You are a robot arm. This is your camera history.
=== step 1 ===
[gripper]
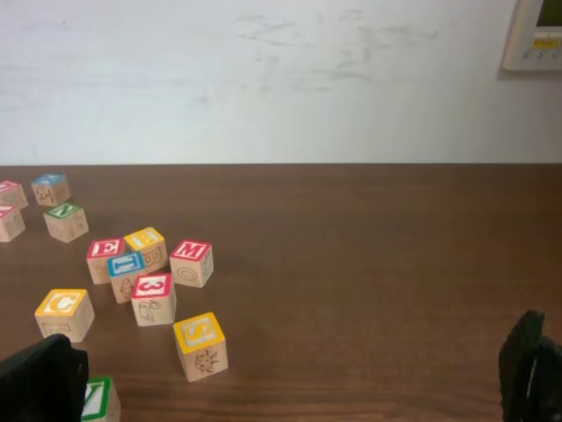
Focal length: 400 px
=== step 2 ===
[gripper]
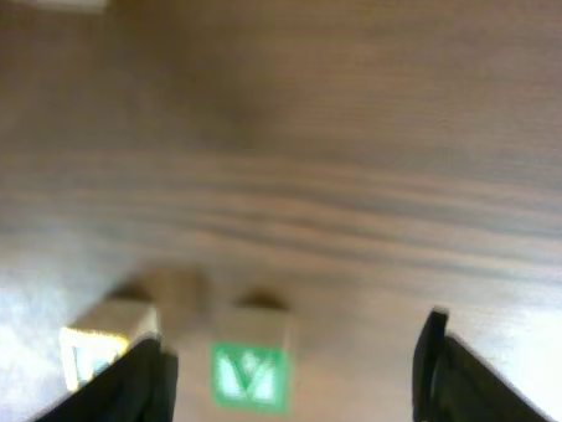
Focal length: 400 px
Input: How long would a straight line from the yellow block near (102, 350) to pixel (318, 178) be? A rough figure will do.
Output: 11 cm.
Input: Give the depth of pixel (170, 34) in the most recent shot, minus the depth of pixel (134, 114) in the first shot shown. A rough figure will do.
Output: -44 cm.
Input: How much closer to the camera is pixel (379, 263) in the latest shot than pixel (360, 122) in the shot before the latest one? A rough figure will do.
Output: 44 cm.
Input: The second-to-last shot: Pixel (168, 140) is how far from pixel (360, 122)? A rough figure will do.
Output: 29 cm.
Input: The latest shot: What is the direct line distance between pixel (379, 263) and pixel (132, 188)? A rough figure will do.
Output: 11 cm.
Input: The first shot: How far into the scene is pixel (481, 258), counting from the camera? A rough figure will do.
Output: 42 cm.
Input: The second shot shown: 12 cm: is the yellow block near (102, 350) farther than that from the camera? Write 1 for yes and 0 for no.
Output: 1
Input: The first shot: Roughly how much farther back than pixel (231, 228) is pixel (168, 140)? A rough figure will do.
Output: 15 cm.
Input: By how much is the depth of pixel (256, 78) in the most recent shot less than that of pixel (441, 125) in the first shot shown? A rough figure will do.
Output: 46 cm.
